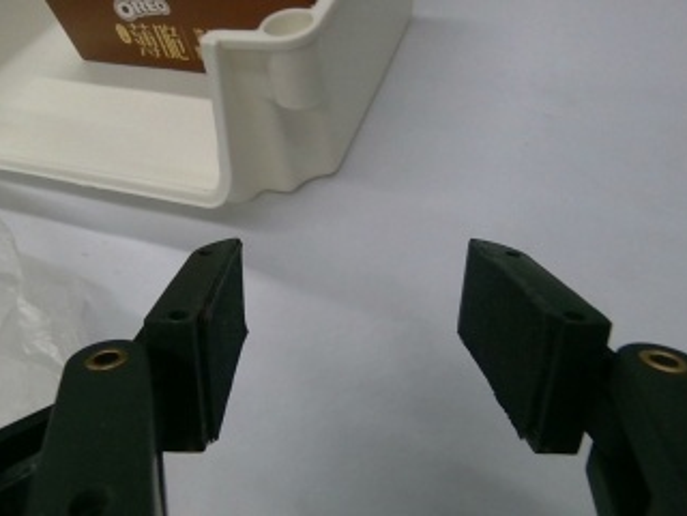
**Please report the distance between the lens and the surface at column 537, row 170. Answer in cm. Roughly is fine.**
That's 20 centimetres.

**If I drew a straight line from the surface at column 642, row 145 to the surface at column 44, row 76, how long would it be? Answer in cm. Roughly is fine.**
About 35 centimetres, straight-line.

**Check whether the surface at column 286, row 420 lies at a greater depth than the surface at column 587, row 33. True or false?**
false

